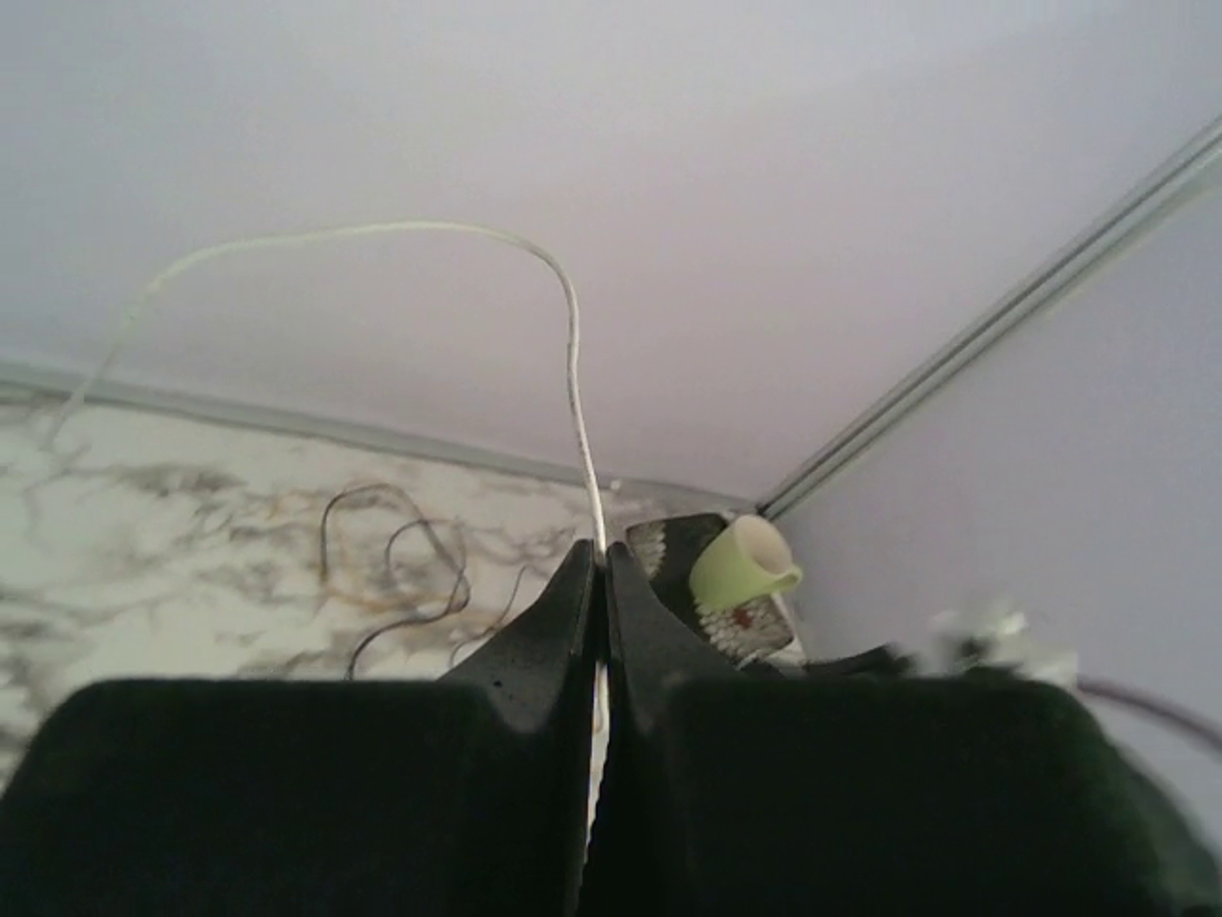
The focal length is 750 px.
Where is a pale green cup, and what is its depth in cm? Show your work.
Pixel: (749, 564)
Opposite edges: (691, 590), (785, 543)
Size in pixels = √((785 − 691)² + (590 − 543)²) = 105 px
True size ≈ 12.3 cm
Depth = focal length × true size ÷ size in pixels = 750 × 12.3 ÷ 105 = 87.9 cm
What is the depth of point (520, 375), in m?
0.80
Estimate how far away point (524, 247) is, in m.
0.67
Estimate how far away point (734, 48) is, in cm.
56.1
